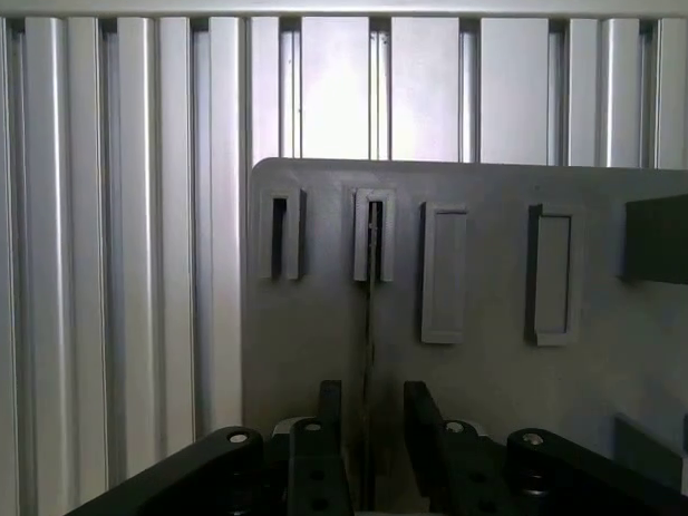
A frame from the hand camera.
Estimate the distance from the camera to the grey holder plate at column 319, row 356. [cm] Tell me briefly.
Answer: 18.9 cm or so.
Depth reading at point column 408, row 204, in cm? Answer in a sentence.
Answer: That's 18.7 cm.
How far is point column 90, row 317 from me, looking through this camera, in cm? Answer in a sentence.
Answer: I'd estimate 19.4 cm.
Camera distance of point column 592, row 67, in cm? Answer in a sentence.
Answer: That's 19.5 cm.
Distance of point column 167, row 315 from camera < 7.8 cm? Reply YES or NO.
Answer: NO
How far is point column 538, row 392 from where the picture was taken, in cm? Answer in a sentence.
Answer: Its depth is about 18.9 cm.
how far apart point column 592, row 67 and the grey holder plate at column 319, row 356
[cm] Tell me briefly.
Answer: approx 17.6 cm
